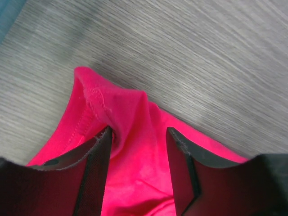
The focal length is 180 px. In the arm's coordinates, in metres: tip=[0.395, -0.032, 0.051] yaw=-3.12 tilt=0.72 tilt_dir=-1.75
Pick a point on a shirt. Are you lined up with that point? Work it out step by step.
Shirt: pixel (131, 113)
Where the gripper would land, going straight down: (136, 124)
Gap right in the image ≈ -0.005 m
Gap up in the image ≈ 0.011 m
Image right, in the arm's axes = (cos(yaw), sin(yaw)) = (cos(-3.12), sin(-3.12)) = (-1.000, -0.022)
Image up, in the arm's axes = (-sin(yaw), cos(yaw)) = (0.022, -1.000)
Move = gap right × image right + gap up × image up = -0.005 × (-1.000, -0.022) + 0.011 × (0.022, -1.000) = (0.005, -0.011) m
Goal = tip + move = (0.395, -0.032) + (0.005, -0.011) = (0.400, -0.043) m
Distance to move = √(0.005² + (-0.011)²) = 0.012 m
Lined up (within 0.02 m)? 0.012 < 0.02, so yes
